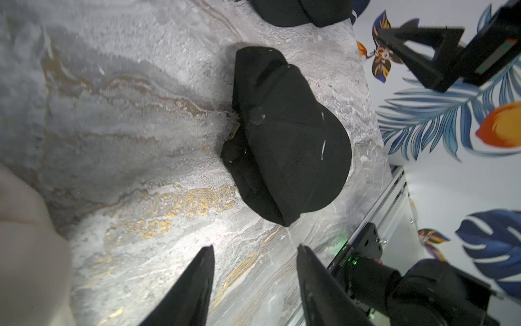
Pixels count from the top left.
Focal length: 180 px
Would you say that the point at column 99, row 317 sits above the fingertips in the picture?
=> No.
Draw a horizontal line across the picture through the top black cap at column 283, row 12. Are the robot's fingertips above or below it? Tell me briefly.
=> The robot's fingertips appear below the top black cap at column 283, row 12 in the picture.
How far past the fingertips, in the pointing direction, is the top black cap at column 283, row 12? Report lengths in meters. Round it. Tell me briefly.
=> 0.26 meters along the approach axis.
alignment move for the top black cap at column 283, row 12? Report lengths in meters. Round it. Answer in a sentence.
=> The move is 0.04 meters to the right and 0.14 meters up.
